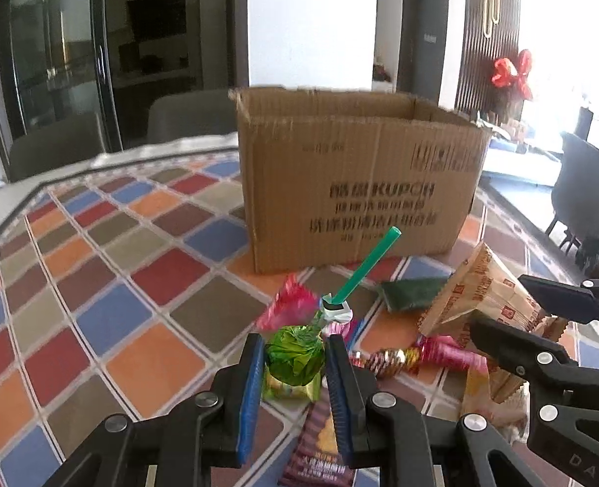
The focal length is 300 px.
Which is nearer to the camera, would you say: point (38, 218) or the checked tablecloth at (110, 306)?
The checked tablecloth at (110, 306)
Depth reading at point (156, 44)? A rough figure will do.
259 centimetres
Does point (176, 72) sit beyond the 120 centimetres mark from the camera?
Yes
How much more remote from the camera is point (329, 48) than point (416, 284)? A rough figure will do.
94 centimetres
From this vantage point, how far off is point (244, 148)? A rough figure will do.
21 centimetres
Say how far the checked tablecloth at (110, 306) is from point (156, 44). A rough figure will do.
358 centimetres
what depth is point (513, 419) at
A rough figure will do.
15 centimetres
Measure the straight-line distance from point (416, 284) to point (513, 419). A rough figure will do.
15 centimetres
